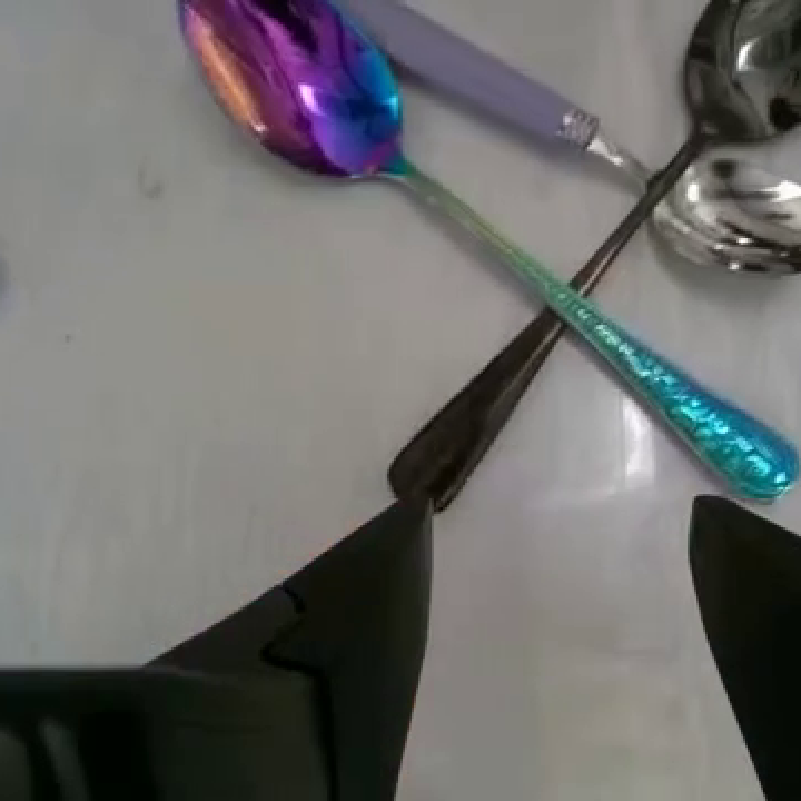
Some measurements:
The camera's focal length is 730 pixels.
Q1. closer to the fingertips — the teal handle near (517, 259) or the lilac handle near (492, 76)?
A1. the teal handle

Q2. gripper too close to the black spoon near (668, 181). which way should it move sideways, left or right?
A2. left

Q3. Retreating from the black spoon near (668, 181): gripper down or up in the image?
A3. down

